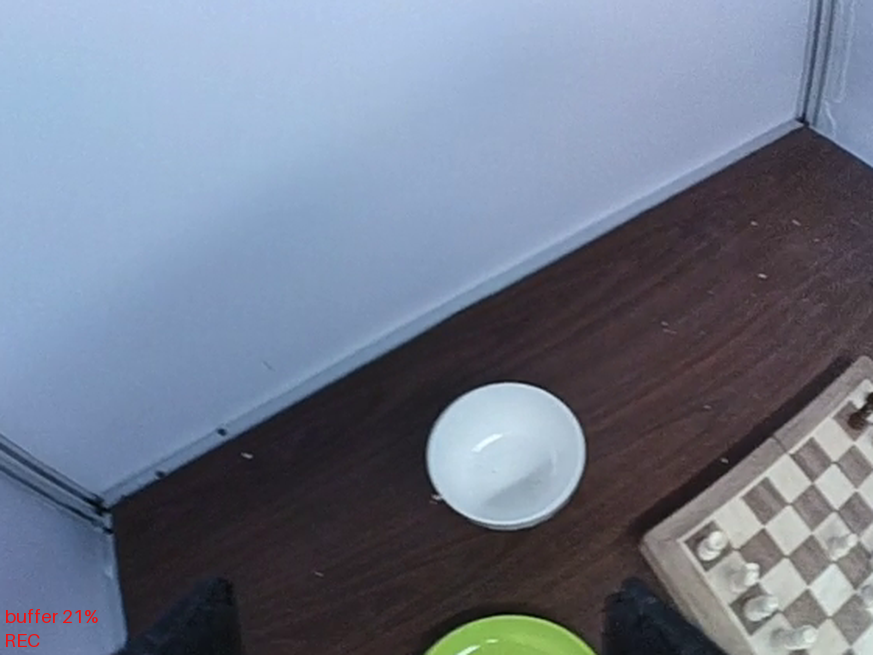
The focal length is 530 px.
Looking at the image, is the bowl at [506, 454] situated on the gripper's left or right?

right

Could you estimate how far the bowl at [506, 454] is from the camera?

16.8 in

